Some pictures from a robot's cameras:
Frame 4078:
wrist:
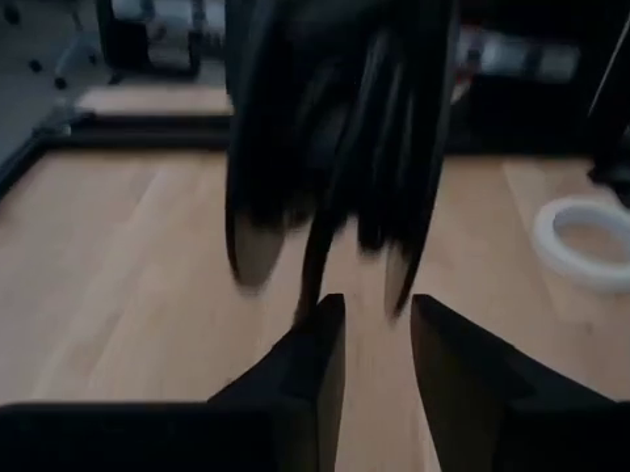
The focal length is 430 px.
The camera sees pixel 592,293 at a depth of 37.8 cm.
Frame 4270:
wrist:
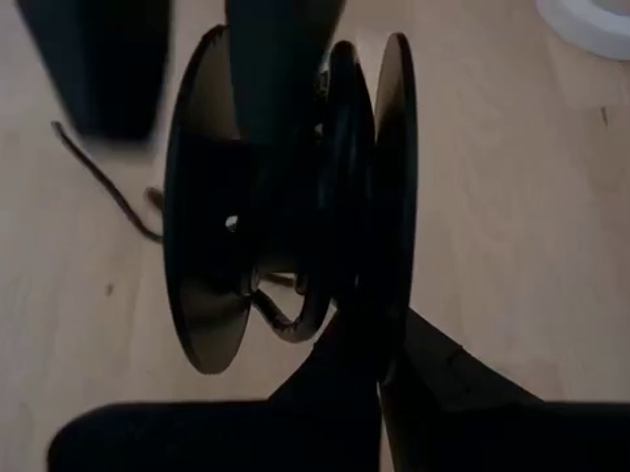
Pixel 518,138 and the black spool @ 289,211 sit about 21.8 cm from each other.
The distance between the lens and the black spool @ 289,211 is 8.9 cm.
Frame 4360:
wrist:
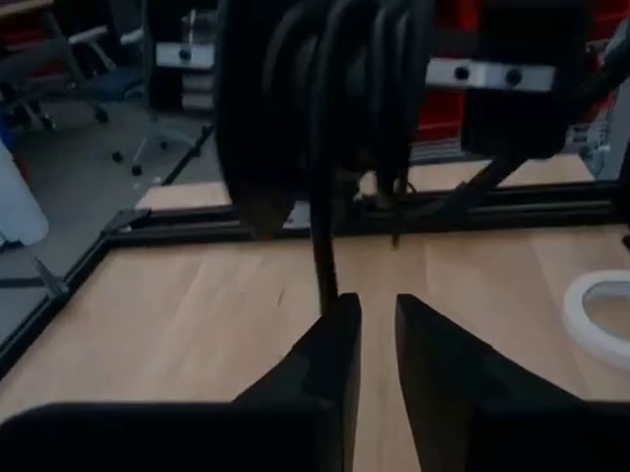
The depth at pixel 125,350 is 49.5 cm.
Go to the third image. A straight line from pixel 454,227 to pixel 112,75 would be 292.7 cm long.
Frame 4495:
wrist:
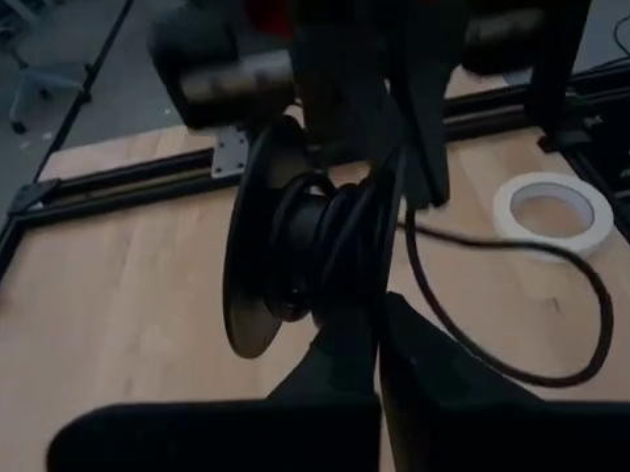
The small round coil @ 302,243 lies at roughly 12.0 cm from the camera.
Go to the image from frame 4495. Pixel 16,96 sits 269.1 cm from the camera.
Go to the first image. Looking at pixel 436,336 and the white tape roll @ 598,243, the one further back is the white tape roll @ 598,243.
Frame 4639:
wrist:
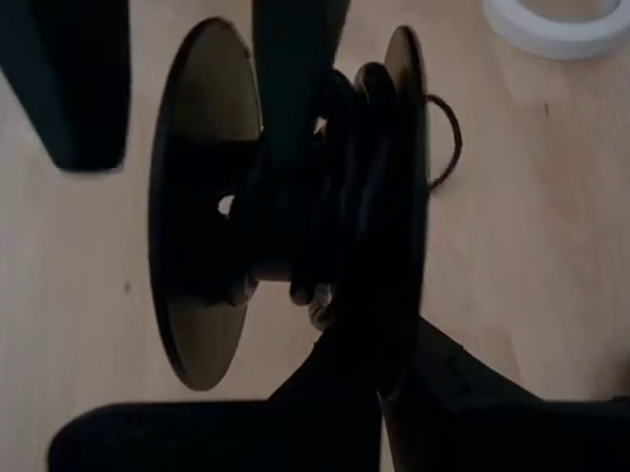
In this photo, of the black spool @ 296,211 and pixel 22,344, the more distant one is pixel 22,344.
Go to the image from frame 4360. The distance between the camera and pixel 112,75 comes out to 283.5 cm.
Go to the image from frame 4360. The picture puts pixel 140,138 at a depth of 334.7 cm.
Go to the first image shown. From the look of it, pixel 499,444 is 5.8 cm from the camera.
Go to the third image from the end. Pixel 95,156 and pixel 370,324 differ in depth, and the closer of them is pixel 370,324.
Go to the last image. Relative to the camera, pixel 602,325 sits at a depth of 23.6 cm.
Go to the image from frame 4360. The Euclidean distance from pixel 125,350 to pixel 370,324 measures 28.2 cm.
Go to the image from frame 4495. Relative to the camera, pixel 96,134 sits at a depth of 231.1 cm.
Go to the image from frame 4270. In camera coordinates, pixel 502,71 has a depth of 27.5 cm.
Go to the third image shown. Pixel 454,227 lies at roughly 55.1 cm from the camera.
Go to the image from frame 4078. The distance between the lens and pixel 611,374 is 32.2 cm.
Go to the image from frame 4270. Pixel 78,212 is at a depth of 25.8 cm.
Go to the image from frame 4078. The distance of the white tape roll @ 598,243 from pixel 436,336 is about 43.5 cm.
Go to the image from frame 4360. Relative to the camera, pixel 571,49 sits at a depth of 16.4 cm.
